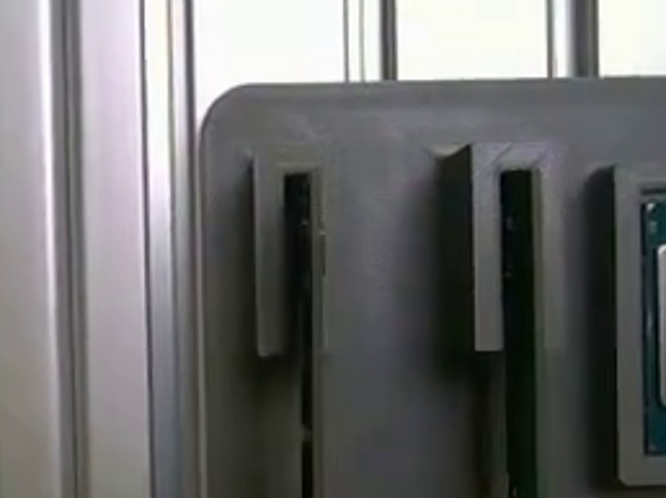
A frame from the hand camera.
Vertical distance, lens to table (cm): 19.9
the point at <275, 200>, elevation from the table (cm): 2.2
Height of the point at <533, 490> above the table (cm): 3.1
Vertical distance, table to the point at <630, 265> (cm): 2.0
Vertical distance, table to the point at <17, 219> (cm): 0.0
